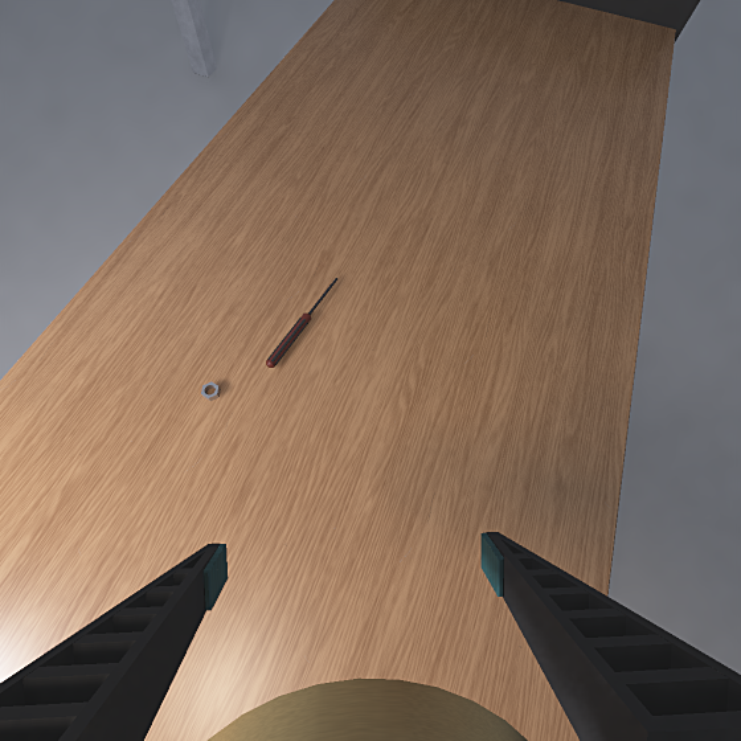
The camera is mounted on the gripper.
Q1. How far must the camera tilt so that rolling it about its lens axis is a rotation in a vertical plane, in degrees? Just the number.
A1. 63

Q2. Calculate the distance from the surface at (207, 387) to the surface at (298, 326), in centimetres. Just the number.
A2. 11

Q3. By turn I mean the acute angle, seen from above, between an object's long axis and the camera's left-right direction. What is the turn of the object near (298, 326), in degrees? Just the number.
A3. 60

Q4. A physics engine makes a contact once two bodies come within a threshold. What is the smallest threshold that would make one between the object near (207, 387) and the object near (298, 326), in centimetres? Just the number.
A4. 5

